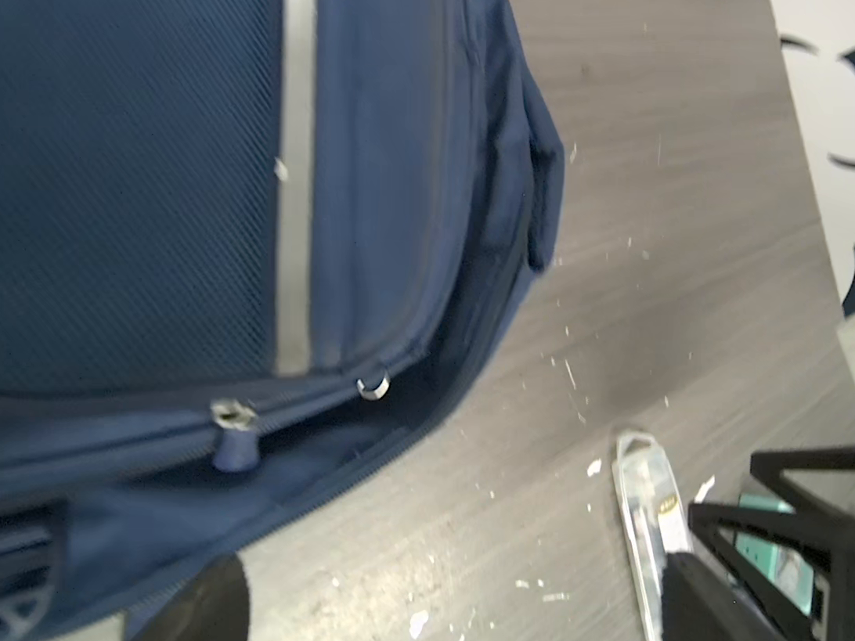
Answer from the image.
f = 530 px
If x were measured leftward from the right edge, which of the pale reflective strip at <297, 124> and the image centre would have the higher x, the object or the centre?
the object
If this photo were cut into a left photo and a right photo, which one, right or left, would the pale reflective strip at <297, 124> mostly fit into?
left
